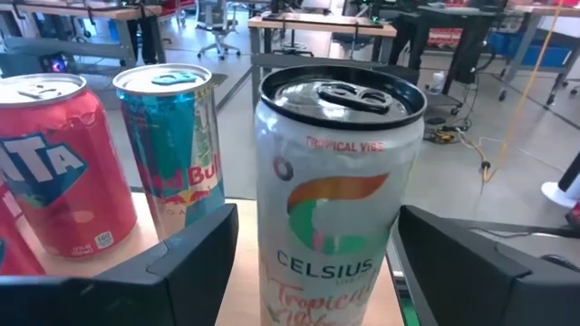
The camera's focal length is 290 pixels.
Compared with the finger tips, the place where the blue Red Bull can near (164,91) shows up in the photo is higher.
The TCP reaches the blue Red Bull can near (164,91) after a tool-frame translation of 7.6 centimetres to the left, 4.0 centimetres up and 5.8 centimetres forward.
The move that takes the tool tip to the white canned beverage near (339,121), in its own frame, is 0.2 centimetres to the right, 4.0 centimetres up and 2.0 centimetres back.
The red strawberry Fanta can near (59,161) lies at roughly 17.2 centimetres from the camera.
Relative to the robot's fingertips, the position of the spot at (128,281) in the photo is lower.
